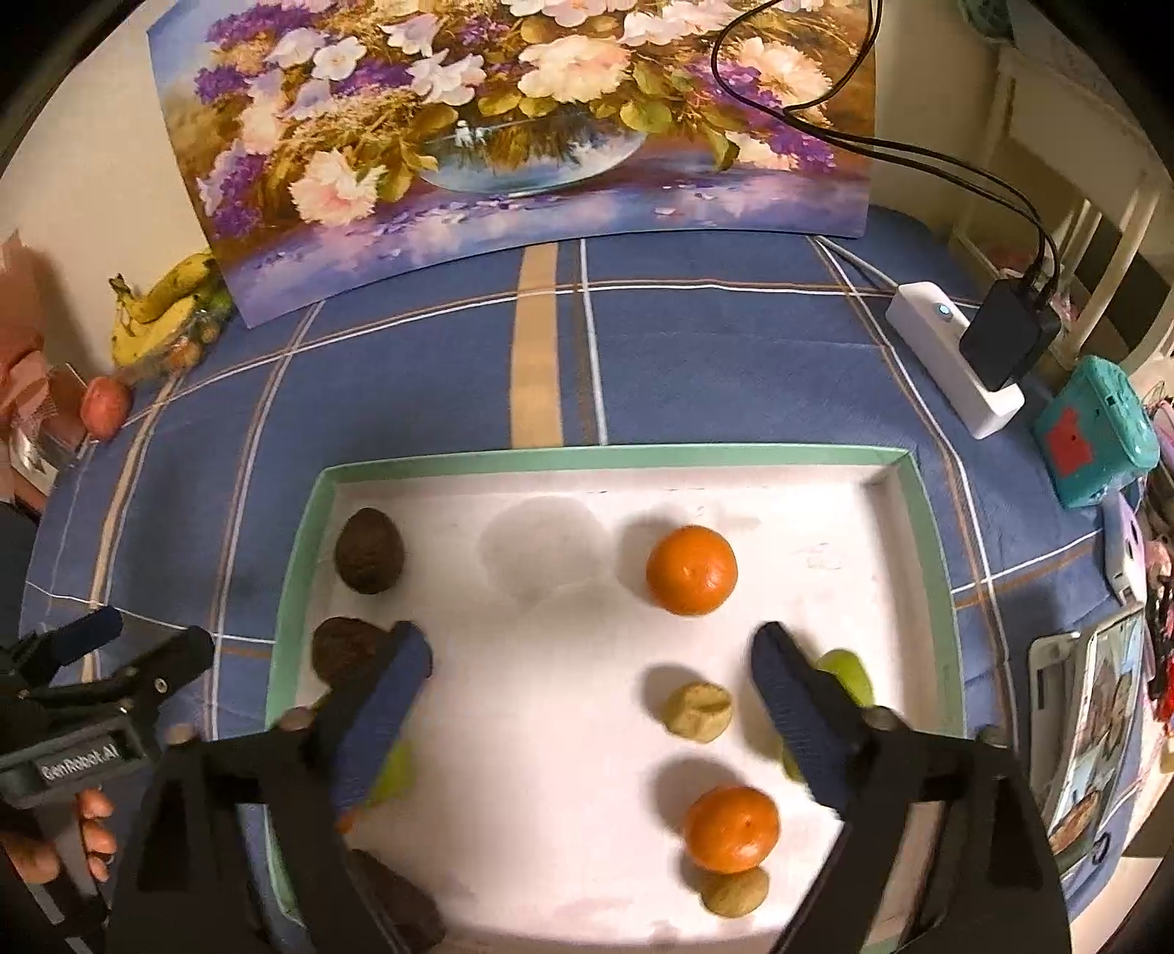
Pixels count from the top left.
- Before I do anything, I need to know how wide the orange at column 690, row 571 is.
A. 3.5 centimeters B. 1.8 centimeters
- A
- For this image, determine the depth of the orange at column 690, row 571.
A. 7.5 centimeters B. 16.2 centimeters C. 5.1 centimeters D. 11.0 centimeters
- B
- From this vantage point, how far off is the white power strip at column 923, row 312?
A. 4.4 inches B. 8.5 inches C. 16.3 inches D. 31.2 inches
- B
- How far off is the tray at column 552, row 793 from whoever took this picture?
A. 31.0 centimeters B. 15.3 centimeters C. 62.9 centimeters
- B
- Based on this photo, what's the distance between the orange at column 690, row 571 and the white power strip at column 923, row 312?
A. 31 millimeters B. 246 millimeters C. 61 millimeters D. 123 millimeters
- B
